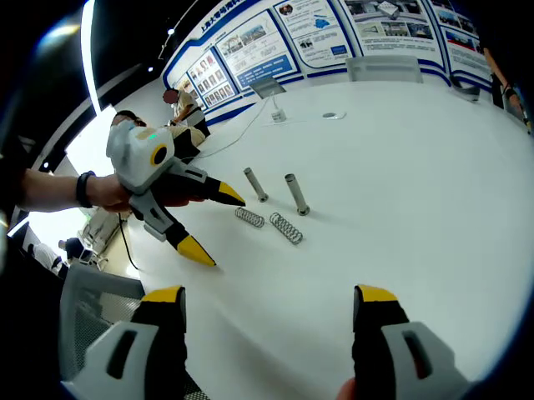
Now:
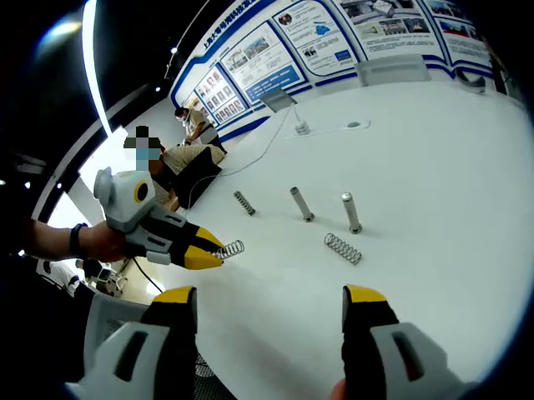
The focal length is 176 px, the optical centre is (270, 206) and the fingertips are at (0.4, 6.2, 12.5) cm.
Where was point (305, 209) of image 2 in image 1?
[260, 190]
